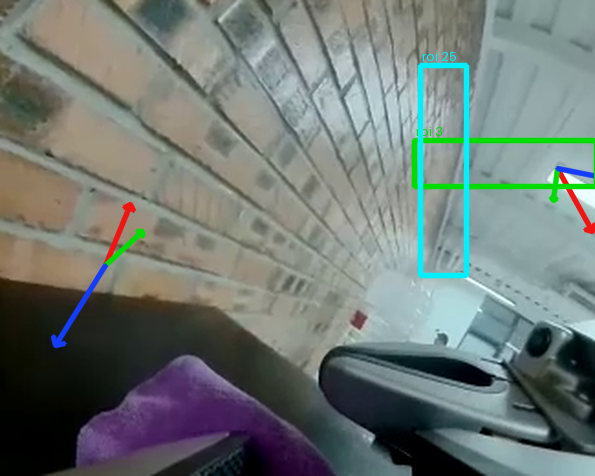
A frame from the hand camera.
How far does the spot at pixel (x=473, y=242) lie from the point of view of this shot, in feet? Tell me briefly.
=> Estimated at 11.4 feet.
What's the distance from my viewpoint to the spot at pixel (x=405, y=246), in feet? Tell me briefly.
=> That's 5.3 feet.
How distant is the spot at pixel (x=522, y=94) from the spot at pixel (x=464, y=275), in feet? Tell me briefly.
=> Roughly 8.7 feet in a straight line.
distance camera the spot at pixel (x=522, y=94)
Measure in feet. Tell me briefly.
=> Looks like 4.9 feet.
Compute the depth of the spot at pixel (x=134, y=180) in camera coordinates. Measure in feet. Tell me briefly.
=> Roughly 0.8 feet.
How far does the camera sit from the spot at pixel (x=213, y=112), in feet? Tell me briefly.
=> Approximately 1.0 feet.
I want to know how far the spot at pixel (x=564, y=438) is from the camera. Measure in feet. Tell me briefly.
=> I'd estimate 0.2 feet.
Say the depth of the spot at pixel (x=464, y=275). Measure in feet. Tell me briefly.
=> Its depth is about 11.3 feet.
